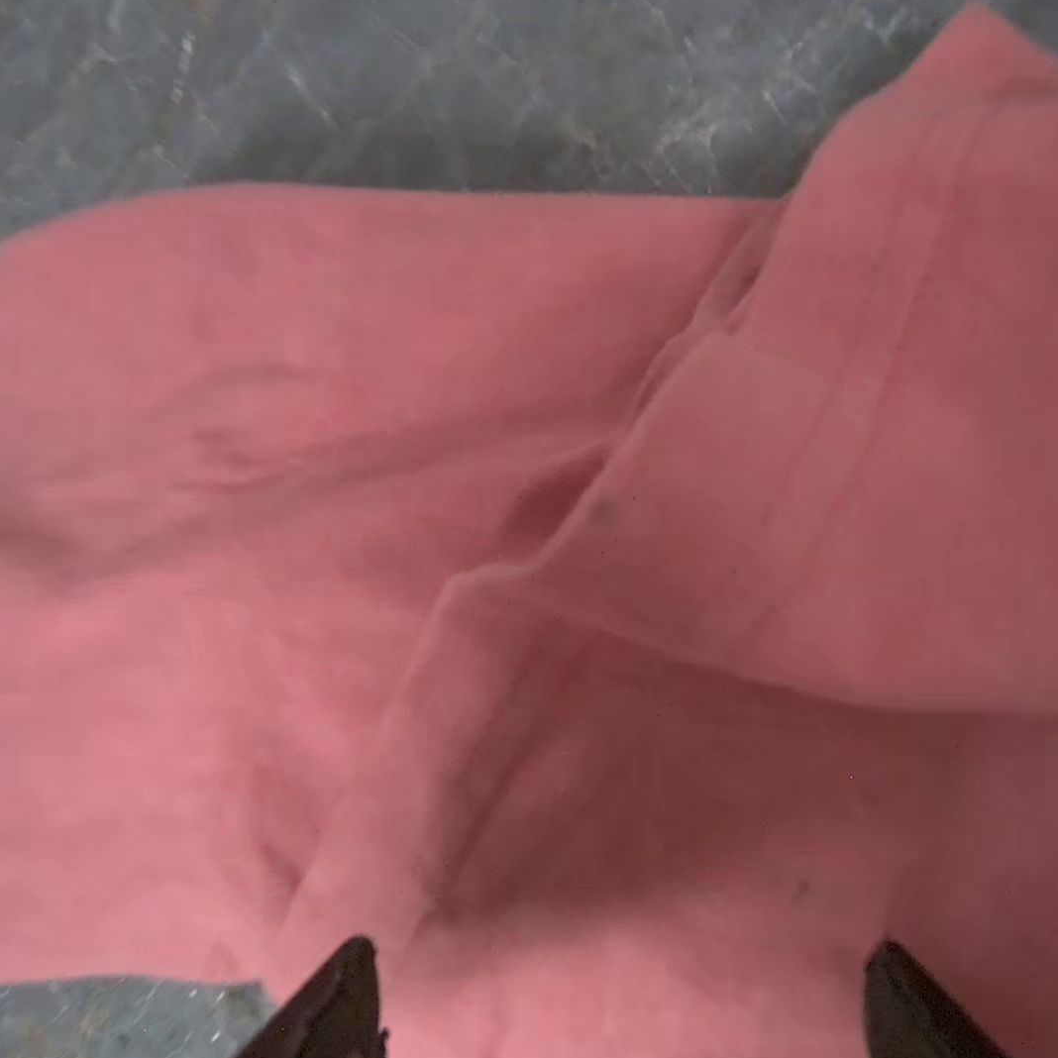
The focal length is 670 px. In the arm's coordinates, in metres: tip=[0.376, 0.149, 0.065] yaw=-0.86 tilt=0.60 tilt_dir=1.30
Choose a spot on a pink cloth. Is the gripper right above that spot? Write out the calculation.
Pink cloth: at (259, 463)
Where the gripper would land: (701, 847)
Error right in the picture ≈ -0.094 m
Error up in the picture ≈ 0.078 m
Picture right, in the arm's axes = (cos(yaw), sin(yaw)) = (cos(-0.86), sin(-0.86)) = (0.652, -0.758)
Picture up, in the arm's axes = (-sin(yaw), cos(yaw)) = (0.758, 0.652)
Move = error right × picture right + error up × picture up = -0.094 × (0.652, -0.758) + 0.078 × (0.758, 0.652) = (-0.002, 0.122) m
Goal = tip + move = (0.376, 0.149) + (-0.002, 0.122) = (0.374, 0.271) m
Length of the move = √((-0.002)² + 0.122²) = 0.122 m
Lined up (within 0.02 m)? 0.122 ≥ 0.02, so no
